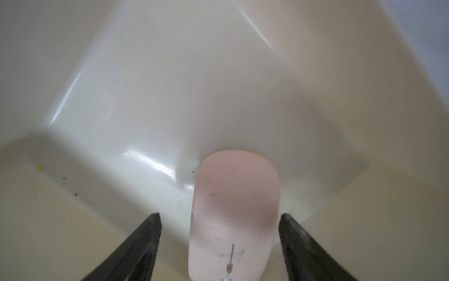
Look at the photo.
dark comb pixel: Not in this picture
